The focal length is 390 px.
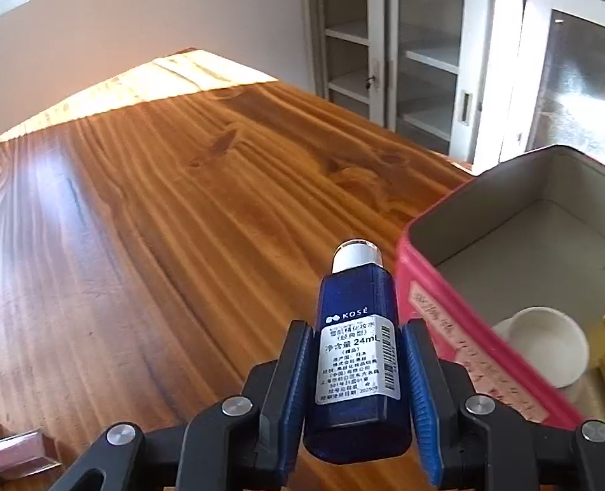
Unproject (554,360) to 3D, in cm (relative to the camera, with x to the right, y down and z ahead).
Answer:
(12.6, 6.1, 16.3)

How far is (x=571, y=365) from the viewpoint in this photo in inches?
6.25

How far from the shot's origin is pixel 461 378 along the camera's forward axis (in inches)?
3.48

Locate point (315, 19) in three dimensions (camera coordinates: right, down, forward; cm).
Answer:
(2.8, -87.5, 134.0)

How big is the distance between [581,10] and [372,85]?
0.785m

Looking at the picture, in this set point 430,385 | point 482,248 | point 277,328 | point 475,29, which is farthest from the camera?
point 475,29

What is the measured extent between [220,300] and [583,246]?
0.861 feet

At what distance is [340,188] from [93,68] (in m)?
1.114

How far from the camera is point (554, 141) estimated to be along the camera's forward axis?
830 millimetres

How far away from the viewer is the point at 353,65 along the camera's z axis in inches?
56.96

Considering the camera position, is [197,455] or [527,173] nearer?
[197,455]

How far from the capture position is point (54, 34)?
34.56 inches

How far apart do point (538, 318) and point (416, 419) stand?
0.430ft

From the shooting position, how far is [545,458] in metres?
0.061

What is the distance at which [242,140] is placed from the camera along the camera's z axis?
1.279ft

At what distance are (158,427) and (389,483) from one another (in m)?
0.123

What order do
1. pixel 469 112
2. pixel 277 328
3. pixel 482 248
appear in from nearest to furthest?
1. pixel 277 328
2. pixel 482 248
3. pixel 469 112

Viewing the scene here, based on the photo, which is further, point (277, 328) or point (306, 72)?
point (306, 72)

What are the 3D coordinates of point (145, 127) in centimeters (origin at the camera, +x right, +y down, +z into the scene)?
(-19.8, -14.2, 44.4)

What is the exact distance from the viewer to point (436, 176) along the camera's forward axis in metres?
0.314

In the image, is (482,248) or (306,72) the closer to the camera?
(482,248)

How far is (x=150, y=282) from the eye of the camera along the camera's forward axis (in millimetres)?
262

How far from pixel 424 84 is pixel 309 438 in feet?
4.127
